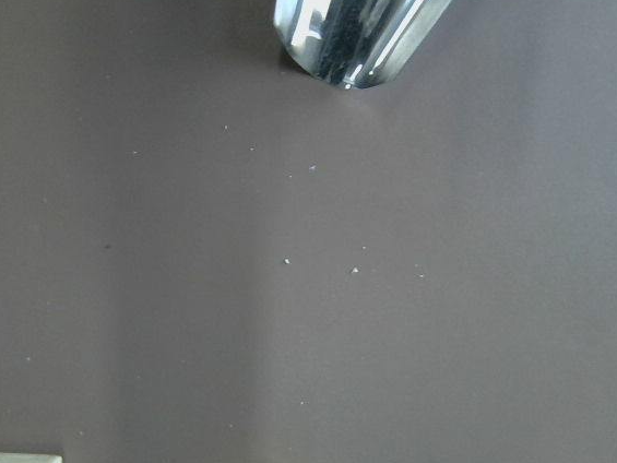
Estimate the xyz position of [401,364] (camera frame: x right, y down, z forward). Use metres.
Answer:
(0.055, 0.079, 0.301)

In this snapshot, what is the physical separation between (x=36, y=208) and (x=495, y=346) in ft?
0.926

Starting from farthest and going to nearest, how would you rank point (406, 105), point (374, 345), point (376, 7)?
point (374, 345), point (406, 105), point (376, 7)

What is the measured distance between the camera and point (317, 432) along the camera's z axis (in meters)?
0.311

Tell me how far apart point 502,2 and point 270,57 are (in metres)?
0.127

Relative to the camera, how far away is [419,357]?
0.300 m

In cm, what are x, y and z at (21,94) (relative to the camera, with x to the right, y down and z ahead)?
(-16.5, -7.9, 28.9)

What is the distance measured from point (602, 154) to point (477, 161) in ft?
0.220

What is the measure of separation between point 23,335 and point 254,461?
6.43 inches

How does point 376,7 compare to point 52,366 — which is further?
point 52,366

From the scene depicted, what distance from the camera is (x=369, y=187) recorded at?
0.285 m

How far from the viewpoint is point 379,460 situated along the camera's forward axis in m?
0.312

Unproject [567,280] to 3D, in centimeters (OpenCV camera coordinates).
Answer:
(14.7, 2.8, 28.7)

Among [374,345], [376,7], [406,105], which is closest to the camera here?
[376,7]

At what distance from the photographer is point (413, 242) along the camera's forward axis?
0.289 meters

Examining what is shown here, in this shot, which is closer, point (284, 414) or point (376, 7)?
point (376, 7)

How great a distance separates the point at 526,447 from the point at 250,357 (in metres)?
0.175

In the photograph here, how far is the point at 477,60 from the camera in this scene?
10.67 inches

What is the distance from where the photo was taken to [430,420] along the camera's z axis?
1.003ft

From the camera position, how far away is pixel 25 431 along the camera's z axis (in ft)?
1.061

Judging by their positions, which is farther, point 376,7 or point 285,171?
point 285,171

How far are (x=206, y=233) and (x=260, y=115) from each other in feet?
0.245

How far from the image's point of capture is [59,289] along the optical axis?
306mm
